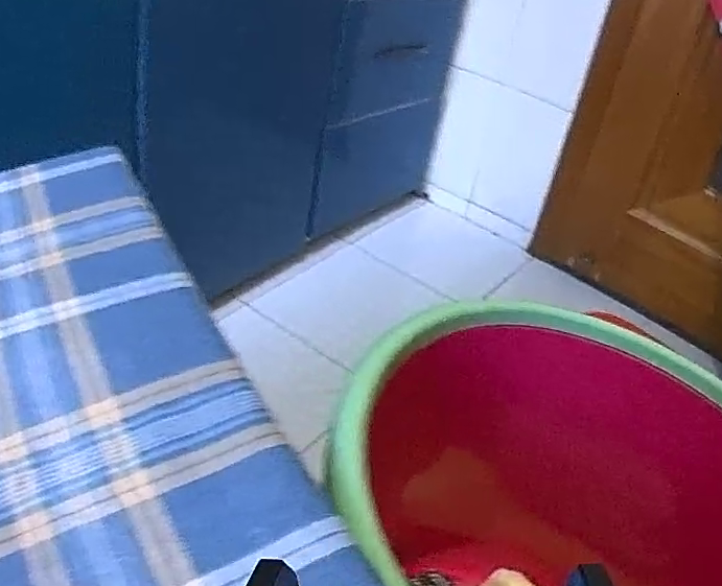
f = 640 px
With the spot at (347, 494) set to zero depth, the spot at (708, 272) sits at 92.4 centimeters.
The table seen at (55, 365) lies at a distance from the spot at (488, 16) of about 123.7 centimeters.
Of the table seen at (55, 365) and the spot at (30, 88), the one farther from the camera is the spot at (30, 88).
The spot at (74, 40) appears at a camera distance of 65.2 centimeters.
The 3D distance between the spot at (708, 272) and the spot at (588, 318) comes to 97.5 centimeters.
The spot at (347, 494) lies at a distance from the spot at (30, 88) of about 63.3 centimeters.
